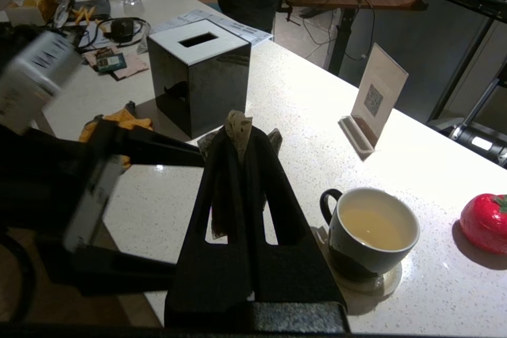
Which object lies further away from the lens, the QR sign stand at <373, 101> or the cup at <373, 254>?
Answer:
the QR sign stand
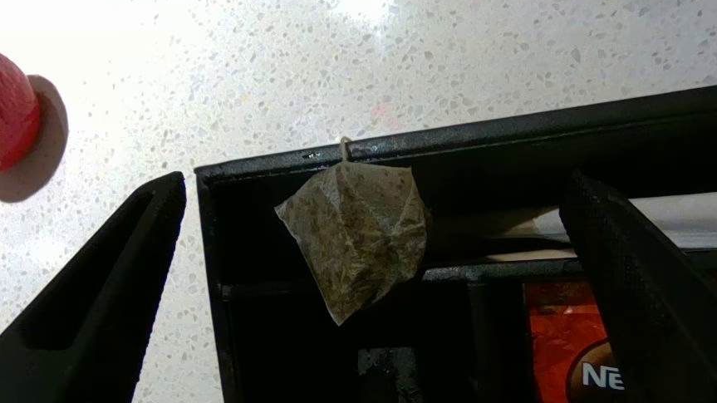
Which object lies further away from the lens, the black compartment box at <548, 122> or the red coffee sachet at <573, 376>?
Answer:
the red coffee sachet
